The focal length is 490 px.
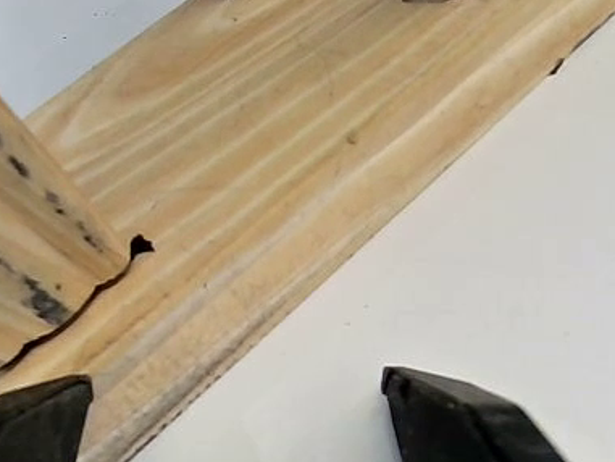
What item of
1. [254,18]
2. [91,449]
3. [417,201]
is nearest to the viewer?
[91,449]

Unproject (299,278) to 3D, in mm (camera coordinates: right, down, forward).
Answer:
(-2, 11, 118)

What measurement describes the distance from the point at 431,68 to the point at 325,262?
56 millimetres

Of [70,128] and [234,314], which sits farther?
[70,128]

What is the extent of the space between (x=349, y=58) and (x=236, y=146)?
0.042 metres

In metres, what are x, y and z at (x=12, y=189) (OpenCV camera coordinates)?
(-0.051, -0.007, 0.084)

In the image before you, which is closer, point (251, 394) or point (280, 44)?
point (251, 394)

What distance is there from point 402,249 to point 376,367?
0.034 metres

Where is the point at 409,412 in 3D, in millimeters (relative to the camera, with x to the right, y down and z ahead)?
(18, 32, 85)

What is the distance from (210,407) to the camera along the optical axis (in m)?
0.104

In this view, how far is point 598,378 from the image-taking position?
0.092m

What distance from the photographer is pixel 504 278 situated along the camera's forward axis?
4.38 inches

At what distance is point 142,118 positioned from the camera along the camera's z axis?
0.162 meters

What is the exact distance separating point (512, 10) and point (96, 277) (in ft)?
0.415

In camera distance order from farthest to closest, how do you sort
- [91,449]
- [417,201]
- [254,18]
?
[254,18], [417,201], [91,449]

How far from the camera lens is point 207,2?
0.214 metres

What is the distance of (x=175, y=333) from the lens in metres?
0.100

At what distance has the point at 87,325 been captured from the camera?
98 mm

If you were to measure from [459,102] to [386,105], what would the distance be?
0.062 ft

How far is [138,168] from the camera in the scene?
0.141 metres

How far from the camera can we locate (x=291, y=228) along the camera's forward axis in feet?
0.368

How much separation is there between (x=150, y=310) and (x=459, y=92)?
9.3cm
